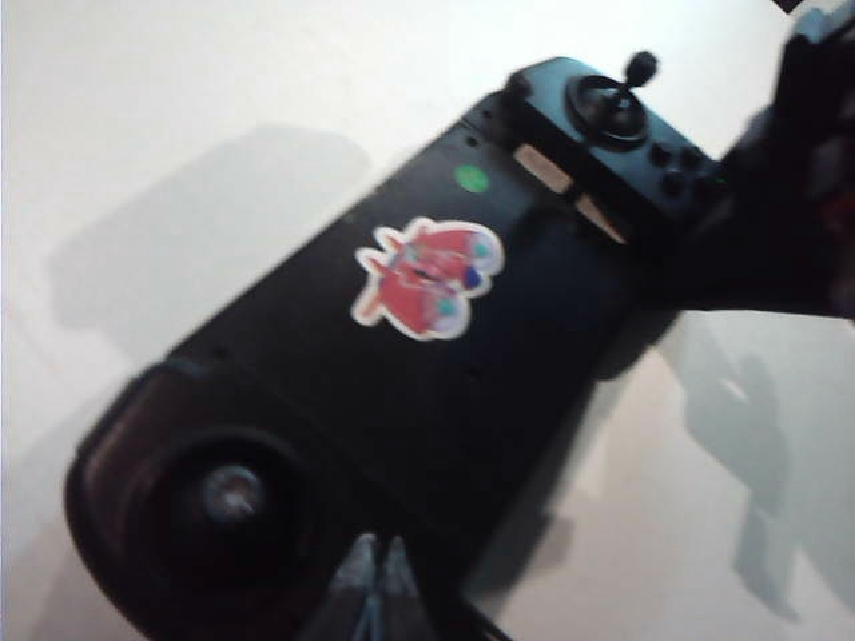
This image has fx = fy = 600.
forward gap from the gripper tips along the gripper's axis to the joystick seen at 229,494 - 0.015 m
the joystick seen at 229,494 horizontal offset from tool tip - Left: 0.028 m
